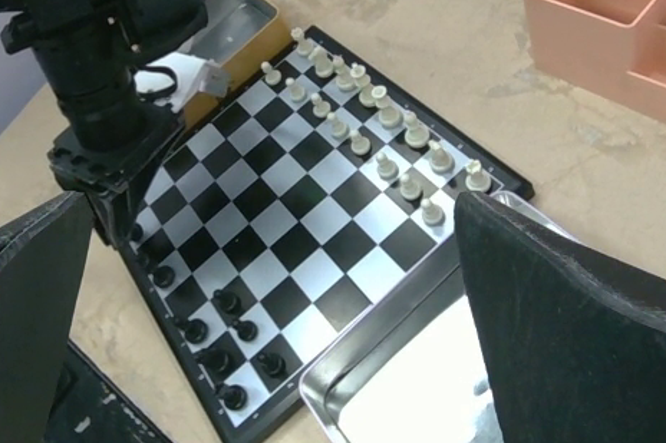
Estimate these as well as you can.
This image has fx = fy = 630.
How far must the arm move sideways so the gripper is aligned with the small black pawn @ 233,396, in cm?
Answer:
Left 3.0 centimetres
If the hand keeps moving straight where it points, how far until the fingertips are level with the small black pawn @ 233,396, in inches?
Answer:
2.1 inches
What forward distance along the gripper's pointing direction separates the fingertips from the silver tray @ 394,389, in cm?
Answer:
4.8 centimetres
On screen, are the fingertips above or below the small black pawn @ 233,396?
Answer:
Above
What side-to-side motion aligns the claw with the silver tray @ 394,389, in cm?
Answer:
Right 8.0 centimetres
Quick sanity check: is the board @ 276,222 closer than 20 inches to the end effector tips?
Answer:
Yep
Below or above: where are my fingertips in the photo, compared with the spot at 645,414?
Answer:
Above
